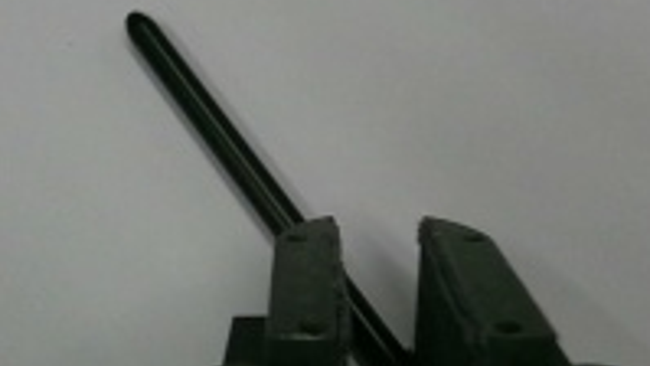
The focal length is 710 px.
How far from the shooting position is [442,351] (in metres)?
0.08

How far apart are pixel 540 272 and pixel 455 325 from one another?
46mm

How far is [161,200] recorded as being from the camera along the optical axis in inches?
4.73

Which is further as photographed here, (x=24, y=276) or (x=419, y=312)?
(x=24, y=276)

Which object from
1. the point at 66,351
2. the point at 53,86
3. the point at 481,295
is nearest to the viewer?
the point at 481,295

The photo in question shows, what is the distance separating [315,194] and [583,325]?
0.05 metres

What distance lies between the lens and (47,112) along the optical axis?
0.415ft

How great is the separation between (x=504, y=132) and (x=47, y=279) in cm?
8.2

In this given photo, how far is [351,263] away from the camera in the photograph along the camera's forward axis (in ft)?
0.38

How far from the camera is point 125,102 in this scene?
0.420 ft

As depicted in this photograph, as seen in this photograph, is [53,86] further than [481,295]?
Yes

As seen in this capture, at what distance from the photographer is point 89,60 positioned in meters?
0.13

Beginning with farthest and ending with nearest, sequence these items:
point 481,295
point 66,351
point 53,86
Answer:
point 53,86
point 66,351
point 481,295

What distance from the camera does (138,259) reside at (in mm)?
115

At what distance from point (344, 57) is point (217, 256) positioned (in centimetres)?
4.5

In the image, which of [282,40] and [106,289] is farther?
[282,40]

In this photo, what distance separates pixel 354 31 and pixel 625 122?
53 millimetres

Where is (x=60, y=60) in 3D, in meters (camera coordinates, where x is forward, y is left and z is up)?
(0.131, 0.049, 0.022)

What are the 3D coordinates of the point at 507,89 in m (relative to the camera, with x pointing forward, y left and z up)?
(0.133, -0.034, 0.017)

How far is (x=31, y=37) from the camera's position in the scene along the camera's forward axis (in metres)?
0.13

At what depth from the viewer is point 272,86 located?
13.1 centimetres

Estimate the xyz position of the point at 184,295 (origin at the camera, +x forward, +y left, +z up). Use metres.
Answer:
(0.113, 0.023, -0.018)
